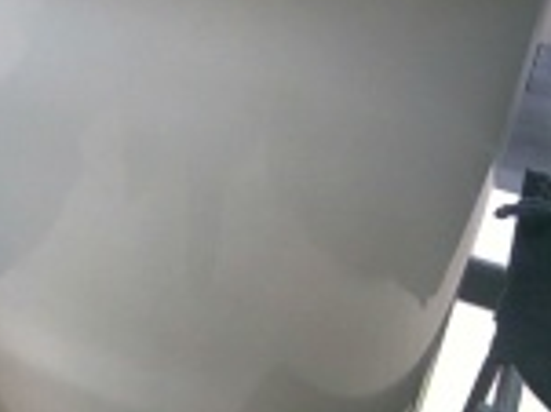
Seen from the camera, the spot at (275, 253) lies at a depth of 8 centimeters.
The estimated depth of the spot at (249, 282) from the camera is 8 centimeters.
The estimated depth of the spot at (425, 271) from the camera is 10 centimeters.
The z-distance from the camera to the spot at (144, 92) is 7 centimeters.
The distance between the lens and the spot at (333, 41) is 7 centimeters.
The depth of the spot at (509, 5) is 8 centimeters.
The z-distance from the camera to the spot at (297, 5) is 7 centimeters.
